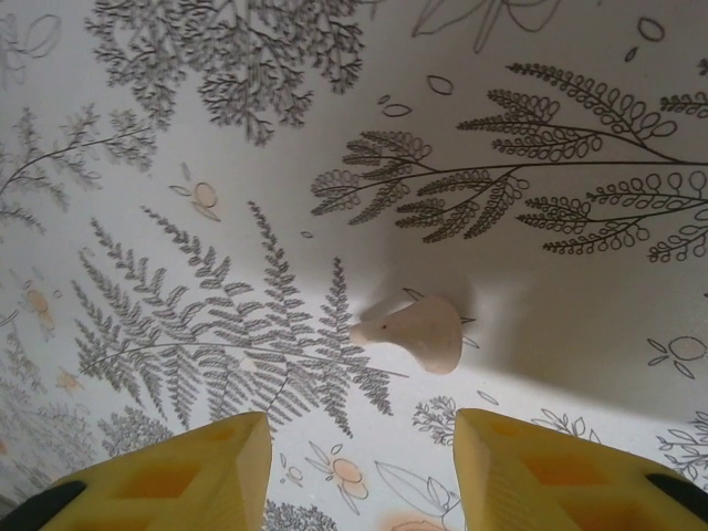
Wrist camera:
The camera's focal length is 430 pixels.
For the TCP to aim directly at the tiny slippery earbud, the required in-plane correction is 1.5 centimeters to the right and 1.6 centimeters up.
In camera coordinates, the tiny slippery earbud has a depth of 10.1 centimeters.
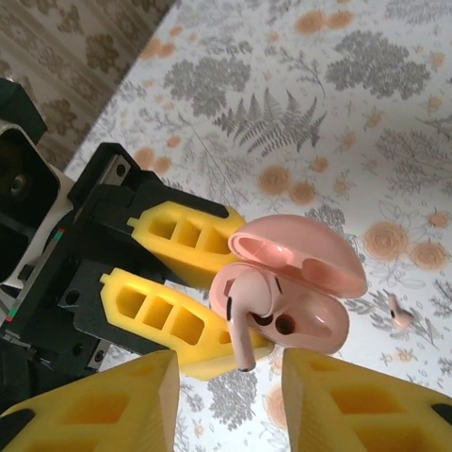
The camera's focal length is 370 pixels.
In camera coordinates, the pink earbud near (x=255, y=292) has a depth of 12.2 centimeters.
